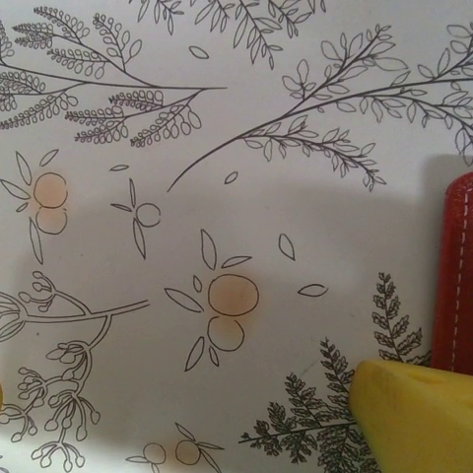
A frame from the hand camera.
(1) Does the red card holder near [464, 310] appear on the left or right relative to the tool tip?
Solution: right
